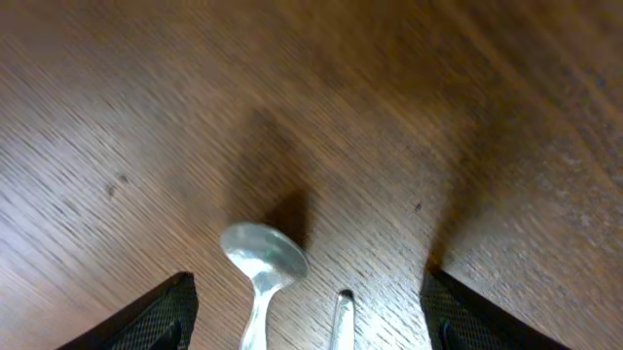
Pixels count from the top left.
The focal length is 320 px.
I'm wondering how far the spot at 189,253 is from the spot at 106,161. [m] The distance is about 0.041 metres.
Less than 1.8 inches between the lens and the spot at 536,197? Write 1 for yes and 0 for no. 0
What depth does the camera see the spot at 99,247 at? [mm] The depth is 119 millimetres.
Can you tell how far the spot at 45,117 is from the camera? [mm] The depth is 101 millimetres.
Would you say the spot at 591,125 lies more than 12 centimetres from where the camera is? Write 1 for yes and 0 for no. 0
